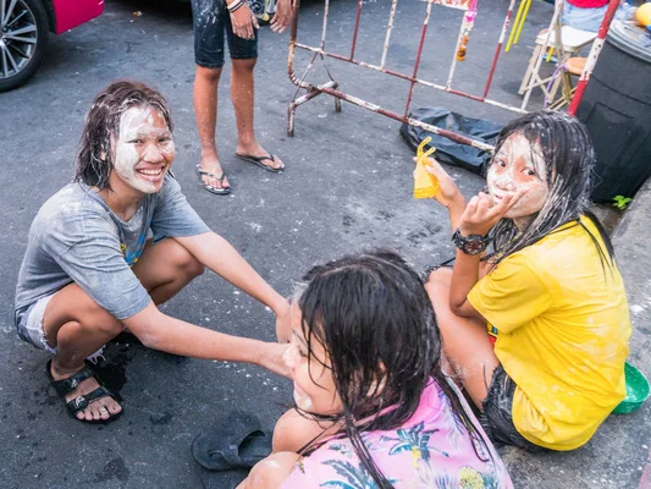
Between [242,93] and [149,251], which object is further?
[242,93]

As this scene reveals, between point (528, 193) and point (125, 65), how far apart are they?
13.0ft

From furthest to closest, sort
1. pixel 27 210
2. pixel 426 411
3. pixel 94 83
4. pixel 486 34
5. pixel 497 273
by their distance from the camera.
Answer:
pixel 486 34 > pixel 94 83 > pixel 27 210 > pixel 497 273 > pixel 426 411

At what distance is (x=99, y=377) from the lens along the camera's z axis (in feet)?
7.28

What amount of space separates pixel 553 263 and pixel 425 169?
2.60 ft

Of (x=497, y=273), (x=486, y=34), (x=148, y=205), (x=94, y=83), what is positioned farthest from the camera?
(x=486, y=34)

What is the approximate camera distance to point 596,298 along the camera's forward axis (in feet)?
5.37

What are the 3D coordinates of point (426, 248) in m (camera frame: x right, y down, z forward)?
(0.58, 0.02, 3.19)

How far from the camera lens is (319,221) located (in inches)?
129

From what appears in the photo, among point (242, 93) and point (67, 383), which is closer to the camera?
point (67, 383)

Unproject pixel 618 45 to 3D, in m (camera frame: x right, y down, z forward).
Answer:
(1.72, -1.17, 3.30)

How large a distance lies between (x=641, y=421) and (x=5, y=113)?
13.6ft

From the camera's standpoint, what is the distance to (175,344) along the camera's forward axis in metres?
1.76

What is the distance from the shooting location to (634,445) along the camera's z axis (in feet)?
6.56

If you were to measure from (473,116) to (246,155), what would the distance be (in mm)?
2032

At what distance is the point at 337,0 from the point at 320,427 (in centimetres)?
661

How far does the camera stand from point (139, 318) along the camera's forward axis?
1.74 meters

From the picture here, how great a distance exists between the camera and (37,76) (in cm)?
439

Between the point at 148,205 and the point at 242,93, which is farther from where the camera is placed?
the point at 242,93

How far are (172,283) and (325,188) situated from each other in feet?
5.18

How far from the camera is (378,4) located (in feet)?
23.2

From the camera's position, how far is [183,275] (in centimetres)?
222

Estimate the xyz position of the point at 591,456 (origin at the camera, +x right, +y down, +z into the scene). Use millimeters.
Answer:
(919, 732, 1941)
